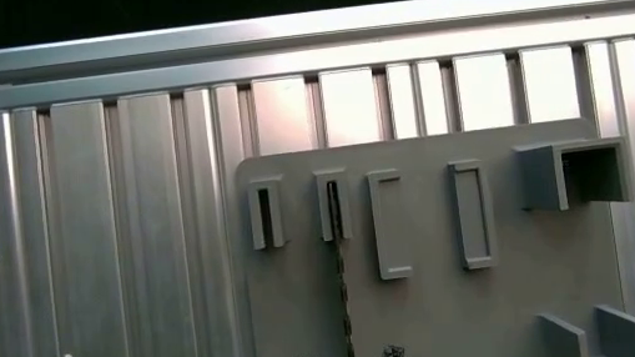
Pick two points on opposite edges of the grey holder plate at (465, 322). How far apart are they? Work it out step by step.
Actual size ≈ 20.9 cm
Edges: (255, 332), (619, 288)
Size in pixels = sqrt((619 - 255)^2 + (332 - 288)^2) = 367 px
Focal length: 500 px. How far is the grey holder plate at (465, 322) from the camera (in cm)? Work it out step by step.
Depth = focal length * actual size / size in pixels = 500 * 20.9 / 367 = 28.5 cm
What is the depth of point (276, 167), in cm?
28.1
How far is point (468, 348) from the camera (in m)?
0.28
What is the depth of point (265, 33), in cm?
28.9
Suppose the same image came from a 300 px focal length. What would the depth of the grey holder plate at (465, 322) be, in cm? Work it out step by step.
Depth = focal length * actual size / size in pixels = 300 * 20.9 / 367 = 17.1 cm
